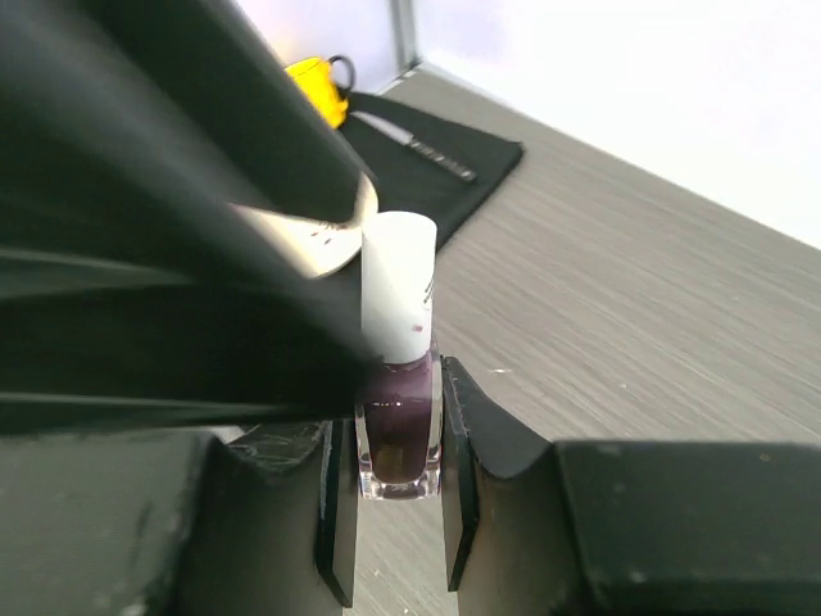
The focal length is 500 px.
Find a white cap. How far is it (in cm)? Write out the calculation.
Pixel: (398, 238)
Edge pixels: (399, 212), (399, 363)
Apparent size = 363 - 212 = 151 px
Physical size ~ 3.3 cm
Distance from the camera = focal length * physical size / apparent size = 500 * 3.3 / 151 = 10.9 cm
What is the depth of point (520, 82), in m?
0.709
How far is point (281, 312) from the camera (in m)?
0.067
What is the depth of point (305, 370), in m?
0.074
